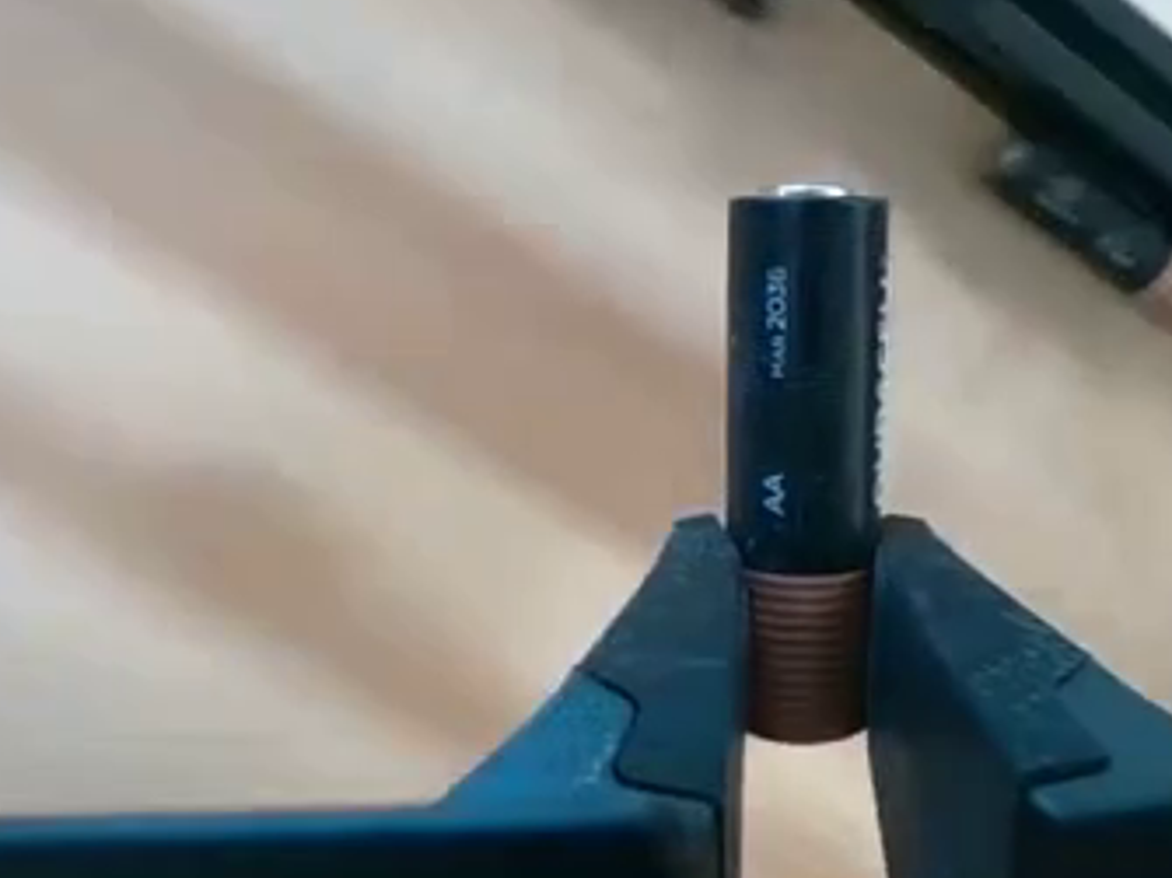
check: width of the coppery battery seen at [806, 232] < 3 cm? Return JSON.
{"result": true}

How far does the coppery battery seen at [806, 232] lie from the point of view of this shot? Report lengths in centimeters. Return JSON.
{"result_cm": 9.3}

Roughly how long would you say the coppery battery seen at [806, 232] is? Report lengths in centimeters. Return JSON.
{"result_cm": 4.6}

